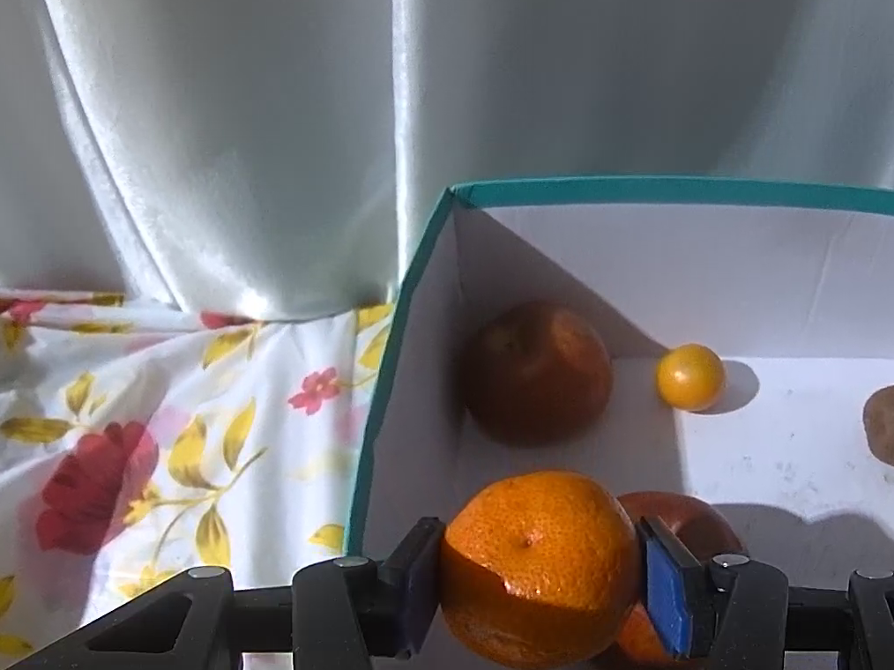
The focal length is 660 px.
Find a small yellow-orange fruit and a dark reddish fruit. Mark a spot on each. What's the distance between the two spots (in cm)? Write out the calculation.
Small yellow-orange fruit: pixel (691, 375), depth ~ 30.1 cm
Dark reddish fruit: pixel (540, 373), depth ~ 27.8 cm
Offset across the image ~ 7.1 cm
Depth offset = 30.1 - 27.8 = 2.3 cm
Distance = sqrt(offset across the image**2 + depth offset**2) = sqrt(7.1**2 + 2.3**2) = 7.5 cm
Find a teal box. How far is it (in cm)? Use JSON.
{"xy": [711, 192], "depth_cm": 26.7}
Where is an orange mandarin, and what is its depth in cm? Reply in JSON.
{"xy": [535, 567], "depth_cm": 12.0}
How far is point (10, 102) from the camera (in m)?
0.248
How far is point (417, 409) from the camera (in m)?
0.239
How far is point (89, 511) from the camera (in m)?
0.288
